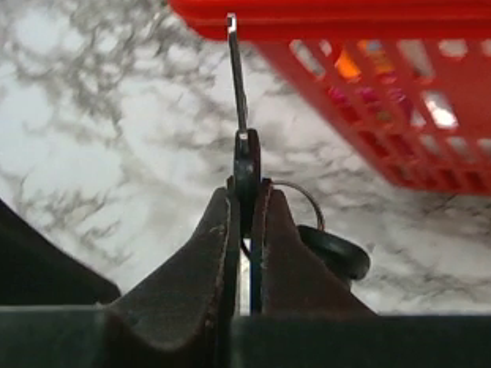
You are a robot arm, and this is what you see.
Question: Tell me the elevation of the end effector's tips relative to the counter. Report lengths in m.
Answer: 0.26

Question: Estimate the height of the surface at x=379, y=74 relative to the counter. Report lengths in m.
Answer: 0.18

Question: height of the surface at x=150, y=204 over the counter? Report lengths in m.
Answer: 0.00

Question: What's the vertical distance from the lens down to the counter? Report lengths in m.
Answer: 0.39

